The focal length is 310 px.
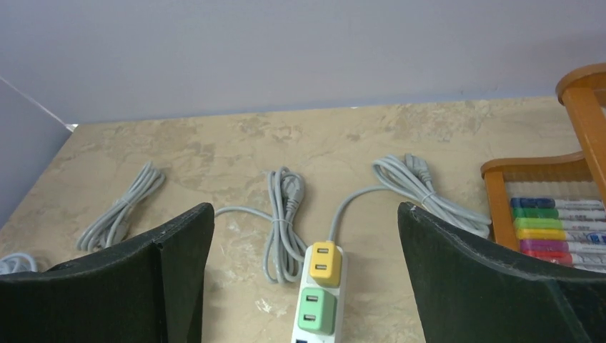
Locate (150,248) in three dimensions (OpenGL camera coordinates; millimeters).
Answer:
(-47, -21, -91)

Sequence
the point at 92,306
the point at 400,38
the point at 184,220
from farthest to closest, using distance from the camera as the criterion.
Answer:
1. the point at 400,38
2. the point at 184,220
3. the point at 92,306

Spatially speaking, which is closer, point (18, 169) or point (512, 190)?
point (512, 190)

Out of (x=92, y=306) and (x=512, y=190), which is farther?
(x=512, y=190)

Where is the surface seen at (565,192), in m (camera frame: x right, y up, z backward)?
(0.295, -0.018, -0.352)

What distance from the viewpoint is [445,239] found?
98 millimetres

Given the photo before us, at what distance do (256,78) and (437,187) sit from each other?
34.8cm

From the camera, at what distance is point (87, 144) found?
27.91 inches

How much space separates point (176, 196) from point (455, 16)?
0.508m

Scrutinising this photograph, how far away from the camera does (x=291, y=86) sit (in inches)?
21.45

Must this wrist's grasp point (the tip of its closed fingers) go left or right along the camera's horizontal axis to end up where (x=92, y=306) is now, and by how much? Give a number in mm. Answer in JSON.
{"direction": "left", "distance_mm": 45}

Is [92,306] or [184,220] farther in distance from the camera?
[184,220]

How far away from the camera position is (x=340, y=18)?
0.422 meters

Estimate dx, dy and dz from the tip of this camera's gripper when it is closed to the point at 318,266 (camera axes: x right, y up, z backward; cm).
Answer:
(1.2, -8.1, -18.3)

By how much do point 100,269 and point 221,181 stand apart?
0.475 metres

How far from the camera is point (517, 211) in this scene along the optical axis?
350 millimetres

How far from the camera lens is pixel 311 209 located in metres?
0.458

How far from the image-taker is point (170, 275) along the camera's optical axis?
0.102 metres

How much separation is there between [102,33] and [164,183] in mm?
271

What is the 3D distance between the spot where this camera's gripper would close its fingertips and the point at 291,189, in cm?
29.9

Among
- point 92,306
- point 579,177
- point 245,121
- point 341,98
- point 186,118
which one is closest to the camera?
point 92,306

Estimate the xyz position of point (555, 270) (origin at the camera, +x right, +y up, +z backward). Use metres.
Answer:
(0.055, -0.021, -0.068)

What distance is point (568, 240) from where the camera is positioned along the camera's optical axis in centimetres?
31.7

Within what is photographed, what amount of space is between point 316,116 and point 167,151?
30.8 centimetres

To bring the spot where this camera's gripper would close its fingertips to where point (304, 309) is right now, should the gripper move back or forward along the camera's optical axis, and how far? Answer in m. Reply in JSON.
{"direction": "forward", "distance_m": 0.158}

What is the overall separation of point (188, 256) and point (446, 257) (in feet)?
0.300

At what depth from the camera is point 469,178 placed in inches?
16.48
